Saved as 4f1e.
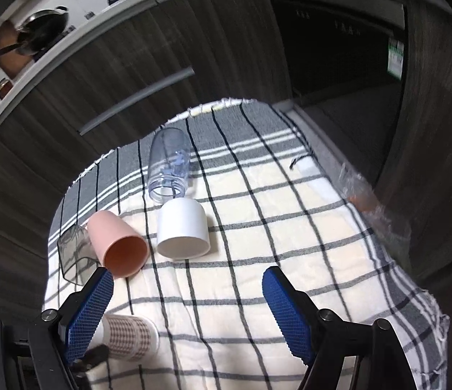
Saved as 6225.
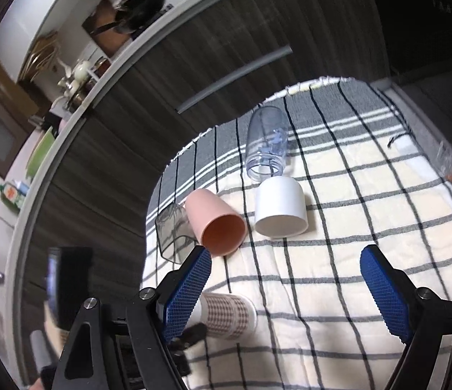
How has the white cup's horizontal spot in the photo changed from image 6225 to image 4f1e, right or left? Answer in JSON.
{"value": "left"}
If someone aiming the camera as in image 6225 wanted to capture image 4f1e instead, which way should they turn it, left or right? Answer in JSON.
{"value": "right"}
